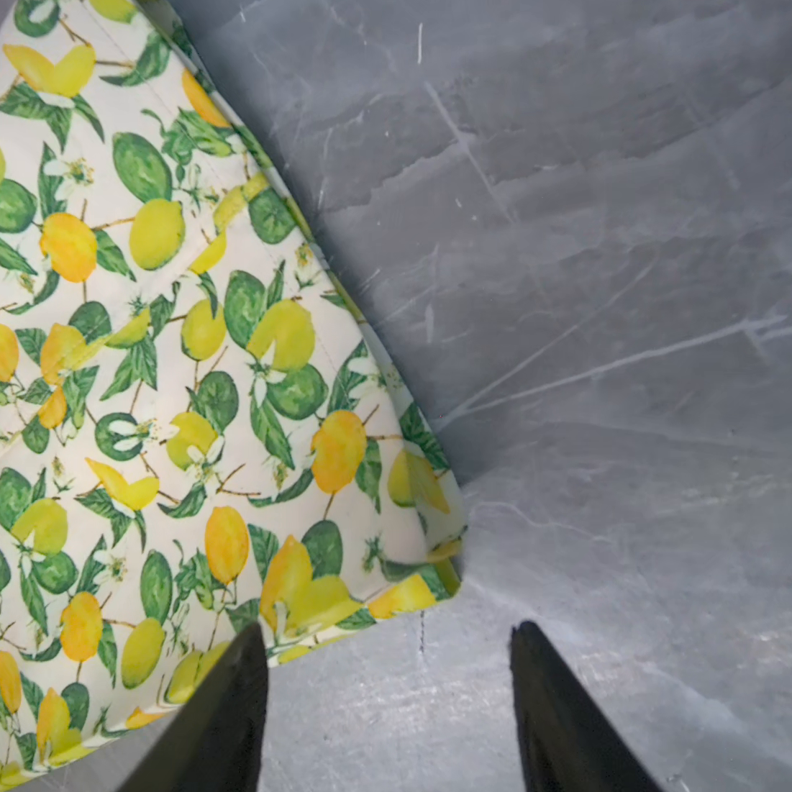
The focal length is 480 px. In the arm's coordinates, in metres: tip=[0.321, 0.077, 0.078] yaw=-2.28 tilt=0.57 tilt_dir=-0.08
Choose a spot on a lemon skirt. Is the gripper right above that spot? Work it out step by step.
Lemon skirt: at (100, 452)
Going straight down, the gripper lands at: (432, 572)
Error right in the picture ≈ -0.133 m
Error up in the picture ≈ 0.020 m
Picture right, in the arm's axes = (cos(yaw), sin(yaw)) = (cos(-2.28), sin(-2.28)) = (-0.651, -0.759)
Picture up, in the arm's axes = (-sin(yaw), cos(yaw)) = (0.759, -0.651)
Move = error right × picture right + error up × picture up = -0.133 × (-0.651, -0.759) + 0.020 × (0.759, -0.651) = (0.102, 0.088) m
Target = tip + move = (0.321, 0.077) + (0.102, 0.088) = (0.423, 0.165) m
Distance to move = √(0.102² + 0.088²) = 0.135 m
Lined up (within 0.02 m)? 0.135 ≥ 0.02, so no
